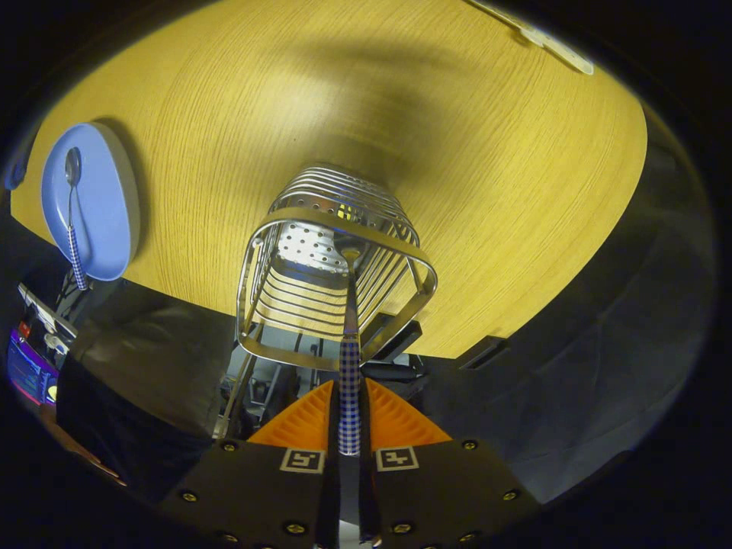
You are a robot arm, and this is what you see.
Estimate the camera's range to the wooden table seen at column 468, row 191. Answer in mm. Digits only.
179
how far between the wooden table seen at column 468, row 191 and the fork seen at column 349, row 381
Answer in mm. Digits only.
179
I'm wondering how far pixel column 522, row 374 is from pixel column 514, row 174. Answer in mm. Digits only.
742
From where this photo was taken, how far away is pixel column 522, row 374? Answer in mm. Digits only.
619
